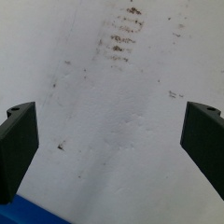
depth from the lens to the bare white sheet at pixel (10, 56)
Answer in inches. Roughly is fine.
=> About 10 inches.
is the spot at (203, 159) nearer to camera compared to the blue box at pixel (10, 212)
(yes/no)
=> yes
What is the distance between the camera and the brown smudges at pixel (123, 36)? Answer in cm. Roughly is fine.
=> Maybe 23 centimeters.
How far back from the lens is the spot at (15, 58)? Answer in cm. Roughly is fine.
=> Roughly 24 centimeters from the viewpoint.
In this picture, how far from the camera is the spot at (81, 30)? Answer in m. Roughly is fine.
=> Depth: 0.24 meters.
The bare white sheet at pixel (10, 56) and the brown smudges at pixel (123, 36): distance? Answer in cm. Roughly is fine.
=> Somewhere around 14 centimeters.
